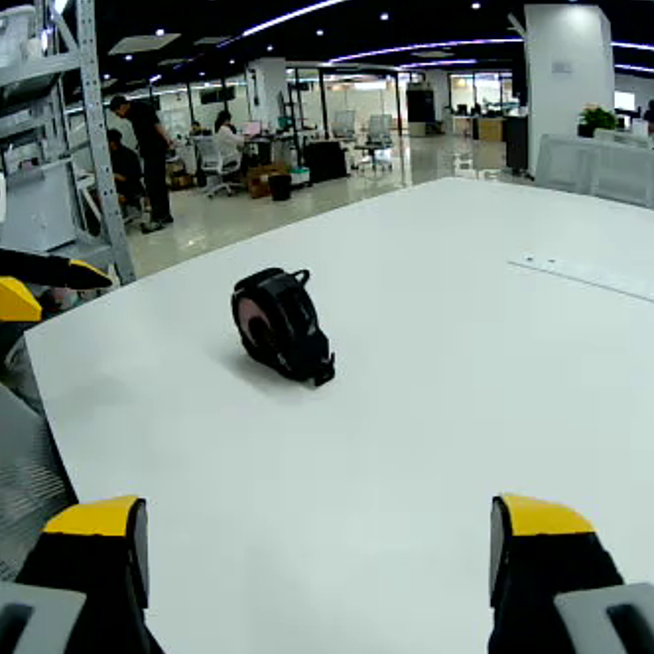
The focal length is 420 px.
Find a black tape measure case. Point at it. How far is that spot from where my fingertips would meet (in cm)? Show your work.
Where the fingertips would meet: pixel (334, 494), depth ≈ 12.5 cm
Black tape measure case: pixel (272, 310), depth ≈ 33.6 cm
Forward = object depth − fingertip depth = 33.6 − 12.5 = 21.1 cm
Right of the fingertips ≈ -4.4 cm
Down from the fingertips ≈ -5.7 cm
Distance = √(forward² + right² + down²) = √(21.1² + (-4.4)² + (-5.7)²) = 22.3 cm
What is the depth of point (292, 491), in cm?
24.8
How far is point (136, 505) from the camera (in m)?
0.13
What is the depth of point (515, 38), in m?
4.62
